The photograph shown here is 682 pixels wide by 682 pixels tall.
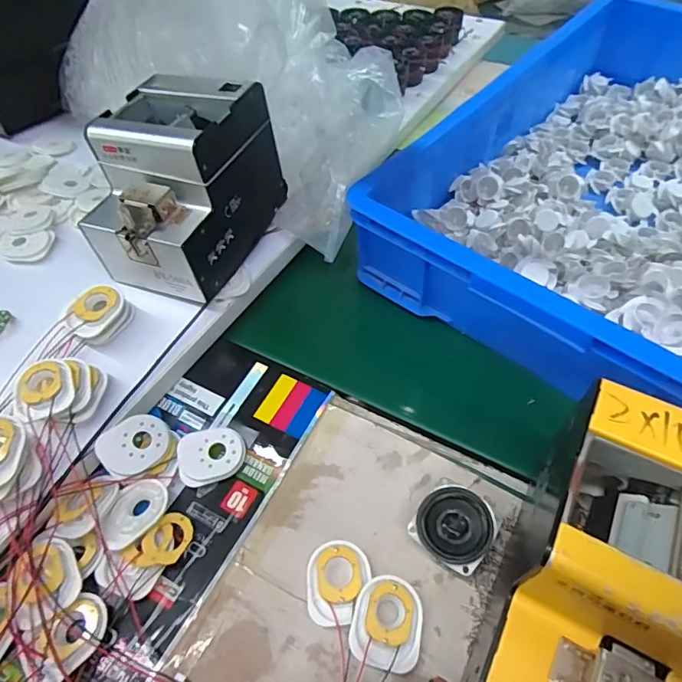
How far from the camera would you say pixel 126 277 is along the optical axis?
514 millimetres

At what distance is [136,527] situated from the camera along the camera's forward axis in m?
0.39

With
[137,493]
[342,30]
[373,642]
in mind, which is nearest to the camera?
[373,642]

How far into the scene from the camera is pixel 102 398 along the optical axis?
16.78 inches

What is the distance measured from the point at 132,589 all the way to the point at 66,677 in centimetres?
6.2

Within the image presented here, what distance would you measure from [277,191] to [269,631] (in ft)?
1.43

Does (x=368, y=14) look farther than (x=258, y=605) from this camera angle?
Yes

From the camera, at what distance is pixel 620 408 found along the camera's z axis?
28.6 cm

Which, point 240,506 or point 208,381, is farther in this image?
point 208,381

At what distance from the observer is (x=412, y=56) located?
29.82 inches

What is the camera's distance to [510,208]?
1.904 ft

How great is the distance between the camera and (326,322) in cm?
60.9

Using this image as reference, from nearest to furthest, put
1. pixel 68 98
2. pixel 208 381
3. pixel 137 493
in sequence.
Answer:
pixel 137 493
pixel 208 381
pixel 68 98

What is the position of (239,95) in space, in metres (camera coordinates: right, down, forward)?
(-0.096, -0.233, 0.461)

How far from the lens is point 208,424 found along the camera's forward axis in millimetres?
453

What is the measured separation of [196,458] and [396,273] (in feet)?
0.91

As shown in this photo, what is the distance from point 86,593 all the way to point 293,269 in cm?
36.7

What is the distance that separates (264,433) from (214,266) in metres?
0.17

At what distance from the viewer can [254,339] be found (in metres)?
0.56

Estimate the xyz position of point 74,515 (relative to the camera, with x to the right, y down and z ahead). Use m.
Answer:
(-0.211, 0.138, 0.386)

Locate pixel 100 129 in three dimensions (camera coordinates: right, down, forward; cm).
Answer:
(-22.6, -19.9, 45.7)

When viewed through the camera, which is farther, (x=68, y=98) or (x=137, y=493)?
(x=68, y=98)

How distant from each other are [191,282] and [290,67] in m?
0.28
